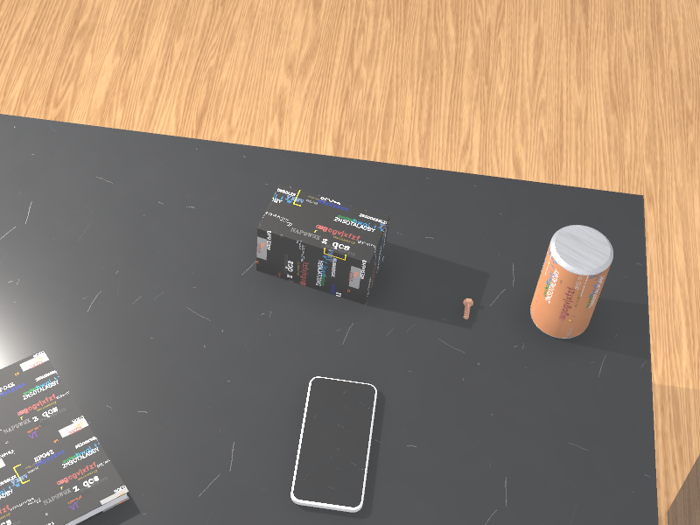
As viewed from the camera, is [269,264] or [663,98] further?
[663,98]

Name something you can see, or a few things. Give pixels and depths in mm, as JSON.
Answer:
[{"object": "phone", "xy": [334, 444], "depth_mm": 1330}, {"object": "box", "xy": [321, 243], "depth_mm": 1402}]

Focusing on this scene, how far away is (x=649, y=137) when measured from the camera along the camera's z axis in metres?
2.723

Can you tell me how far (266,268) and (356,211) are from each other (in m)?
0.119

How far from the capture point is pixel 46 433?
1.306 m

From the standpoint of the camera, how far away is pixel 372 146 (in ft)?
8.695

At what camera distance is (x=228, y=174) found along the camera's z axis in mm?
1552

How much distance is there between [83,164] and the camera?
1.546 m

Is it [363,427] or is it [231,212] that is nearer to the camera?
[363,427]

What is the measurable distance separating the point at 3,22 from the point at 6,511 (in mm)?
1757

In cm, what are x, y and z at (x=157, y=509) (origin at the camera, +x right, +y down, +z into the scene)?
(-18.6, 23.9, 128.1)

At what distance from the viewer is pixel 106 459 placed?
1.293 m

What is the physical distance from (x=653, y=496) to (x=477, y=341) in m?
0.246

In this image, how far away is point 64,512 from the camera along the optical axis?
1.255 meters

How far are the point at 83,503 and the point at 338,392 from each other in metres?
0.281

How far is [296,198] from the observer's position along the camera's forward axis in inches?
56.64

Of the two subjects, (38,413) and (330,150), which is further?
(330,150)

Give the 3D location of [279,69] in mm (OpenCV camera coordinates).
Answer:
(-147, -403, 2766)
